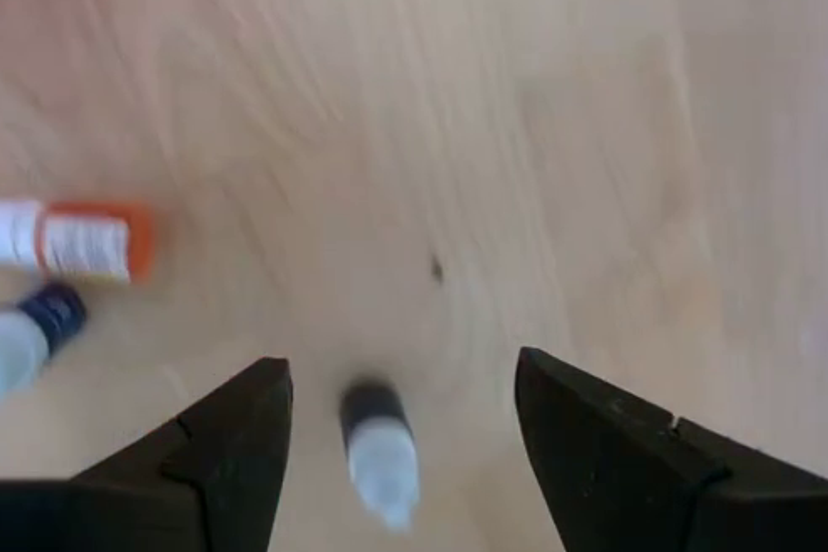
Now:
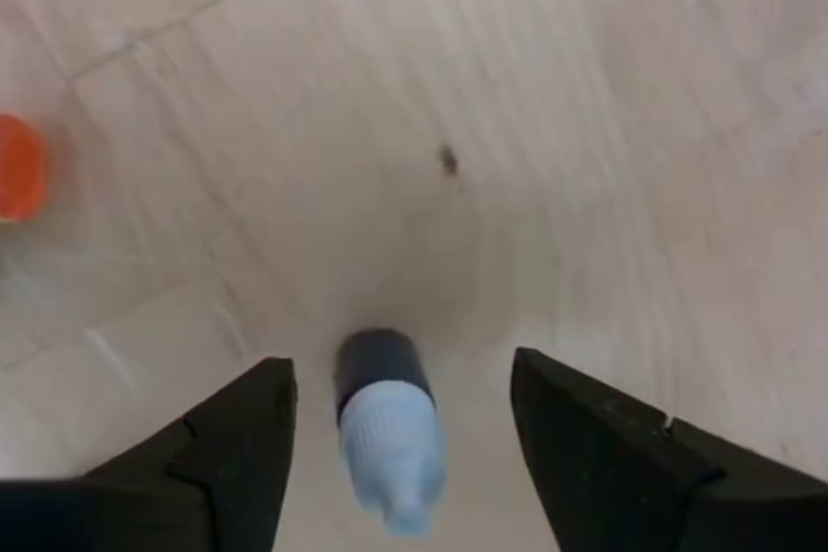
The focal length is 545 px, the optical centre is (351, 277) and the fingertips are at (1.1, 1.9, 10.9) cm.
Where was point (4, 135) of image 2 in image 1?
[139, 223]
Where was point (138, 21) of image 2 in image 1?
[233, 154]
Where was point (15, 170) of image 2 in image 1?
[139, 246]
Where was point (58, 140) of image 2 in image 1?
[163, 227]
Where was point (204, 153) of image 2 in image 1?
[266, 247]
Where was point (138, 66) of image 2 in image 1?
[229, 184]
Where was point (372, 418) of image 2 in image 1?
[369, 447]
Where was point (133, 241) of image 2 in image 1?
[206, 301]
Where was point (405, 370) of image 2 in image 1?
[391, 410]
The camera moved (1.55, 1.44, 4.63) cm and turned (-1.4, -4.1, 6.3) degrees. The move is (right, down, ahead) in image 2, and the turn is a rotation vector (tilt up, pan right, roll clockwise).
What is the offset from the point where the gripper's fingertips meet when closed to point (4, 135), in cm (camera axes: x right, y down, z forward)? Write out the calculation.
Same point in image 1: (139, 223)
Lens distortion: small
Corrected for the turn = (139, 223) rotated by (1.4, 4.1, -6.3) degrees = (177, 232)
Shift in x = 177 - 4 = 173 px
Pixels from centre = 177 - 351 = -174 px
Depth = (focal length · move right - pixels from centre · move ahead) / shift = (545 · 1.55 - (-174) · 4.63) / 173 = (844.75 - (-805.62)) / 173 = 1650.37 / 173 = 9.5 cm
Right of the camera = (x - centre x) · depth / focal length = (4 - 351) · 9.5 / 545 = -6.0 cm
Down from the camera = (y - centre y) · depth / focal length = (135 - 277) · 9.5 / 545 = -2.5 cm
Offset = (right, down, depth) - fingertips = (-6.0, -2.5, 9.5) - (1.1, 1.9, 10.9) = (-7.1, -4.4, -1.4) cm
Between the fingers? no
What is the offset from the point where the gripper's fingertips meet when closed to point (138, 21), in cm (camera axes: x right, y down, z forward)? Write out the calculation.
Same point in image 1: (233, 154)
Lens distortion: small
Corrected for the turn = (233, 154) rotated by (1.4, 4.1, -6.3) degrees = (259, 153)
Shift in y = 153 - 21 = 132 px
Pixels from centre = 153 - 277 = -124 px
Depth = (focal length · move down - pixels from centre · move ahead) / shift = (545 · 1.44 - (-124) · 4.63) / 132 = (784.8 - (-574.12)) / 132 = 1358.92 / 132 = 10.3 cm
Right of the camera = (x - centre x) · depth / focal length = (138 - 351) · 10.3 / 545 = -4.0 cm
Down from the camera = (y - centre y) · depth / focal length = (21 - 277) · 10.3 / 545 = -4.8 cm
Offset = (right, down, depth) - fingertips = (-4.0, -4.8, 10.3) - (1.1, 1.9, 10.9) = (-5.1, -6.7, -0.6) cm
Between the fingers? no
